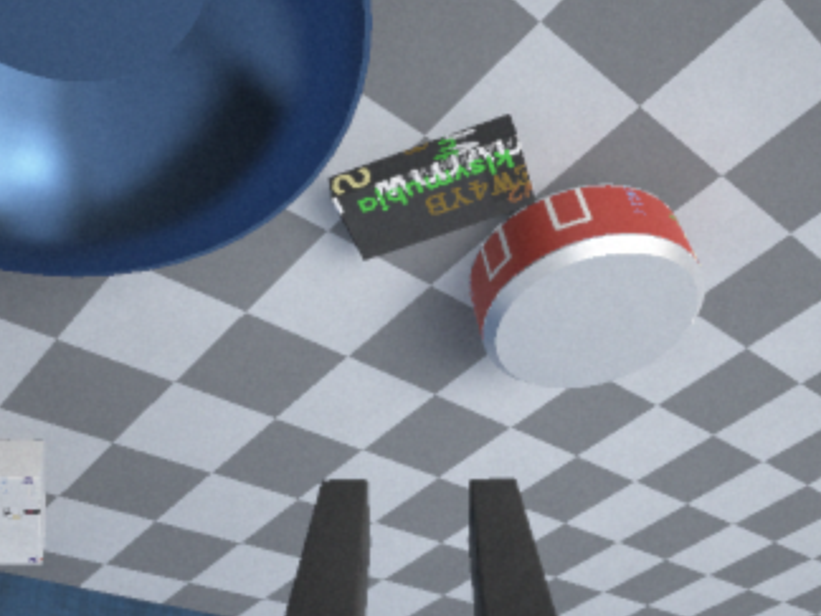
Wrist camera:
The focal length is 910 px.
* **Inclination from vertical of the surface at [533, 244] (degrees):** 0
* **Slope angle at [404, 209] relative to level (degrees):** 0
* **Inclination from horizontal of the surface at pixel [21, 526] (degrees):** 0
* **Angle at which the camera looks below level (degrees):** 41
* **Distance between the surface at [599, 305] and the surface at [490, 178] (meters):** 0.06
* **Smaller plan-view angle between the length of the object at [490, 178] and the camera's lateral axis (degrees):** 17
